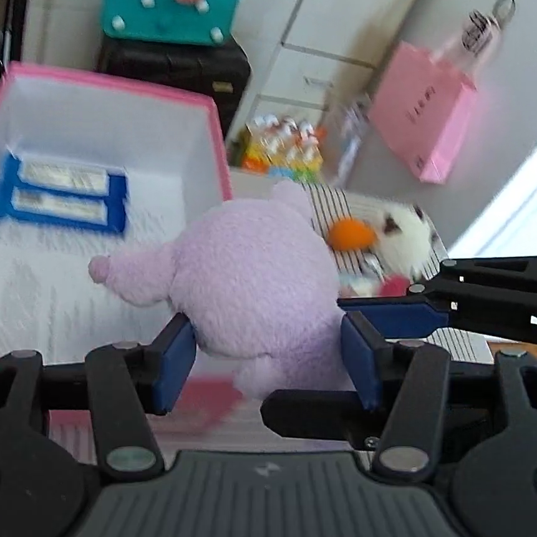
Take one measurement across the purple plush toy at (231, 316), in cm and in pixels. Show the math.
Actual span: about 6.2 cm
Opposite edges: (193, 223), (264, 395)
Span in pixels = sqrt((264 - 193)^2 + (395 - 223)^2) = 186 px
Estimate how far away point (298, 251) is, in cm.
15.0
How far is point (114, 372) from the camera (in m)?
0.088
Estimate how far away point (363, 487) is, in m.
0.050
